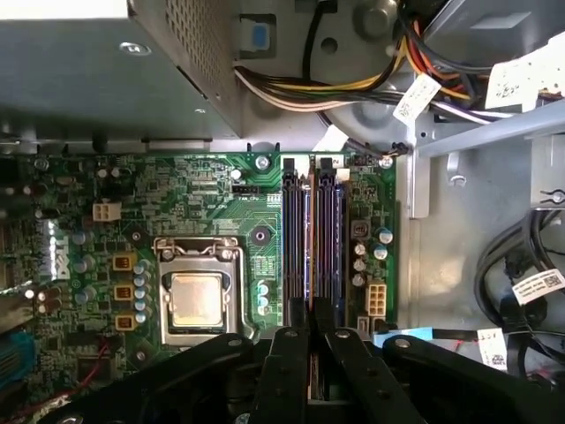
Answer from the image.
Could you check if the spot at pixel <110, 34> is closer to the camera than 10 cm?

Yes.

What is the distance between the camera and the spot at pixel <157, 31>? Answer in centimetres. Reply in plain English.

The camera is separated from the spot at pixel <157, 31> by 7.4 cm.

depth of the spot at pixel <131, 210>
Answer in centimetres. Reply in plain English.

From the look of it, the spot at pixel <131, 210> is 20.8 cm from the camera.

